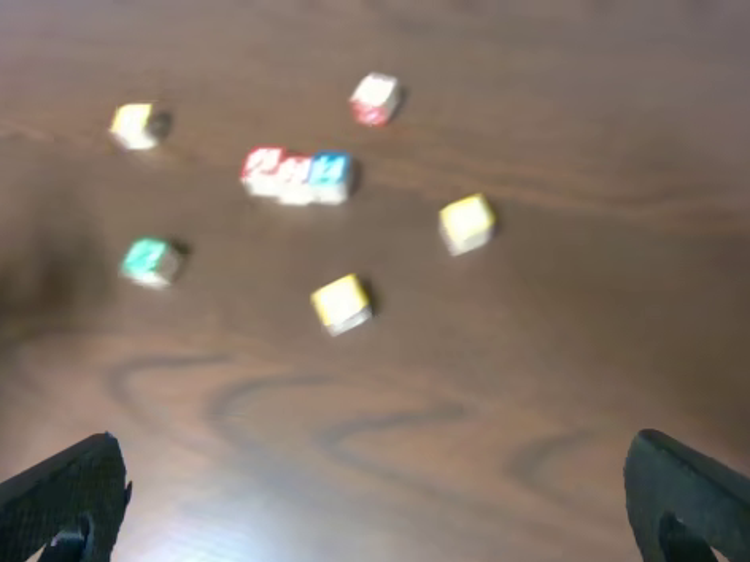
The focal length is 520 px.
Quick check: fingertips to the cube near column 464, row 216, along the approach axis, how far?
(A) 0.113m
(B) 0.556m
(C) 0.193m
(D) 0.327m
D
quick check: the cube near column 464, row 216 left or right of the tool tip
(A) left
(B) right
B
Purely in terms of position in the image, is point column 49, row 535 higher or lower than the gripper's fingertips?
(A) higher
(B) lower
B
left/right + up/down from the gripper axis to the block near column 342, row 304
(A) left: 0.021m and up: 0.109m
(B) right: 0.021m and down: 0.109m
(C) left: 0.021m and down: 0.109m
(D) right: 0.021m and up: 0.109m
C
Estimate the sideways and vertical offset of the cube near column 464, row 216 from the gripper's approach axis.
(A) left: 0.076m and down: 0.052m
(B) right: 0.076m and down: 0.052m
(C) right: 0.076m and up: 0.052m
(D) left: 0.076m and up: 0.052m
B
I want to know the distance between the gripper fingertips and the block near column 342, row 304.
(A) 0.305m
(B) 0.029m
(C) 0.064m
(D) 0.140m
A
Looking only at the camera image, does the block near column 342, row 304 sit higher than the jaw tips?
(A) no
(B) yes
B
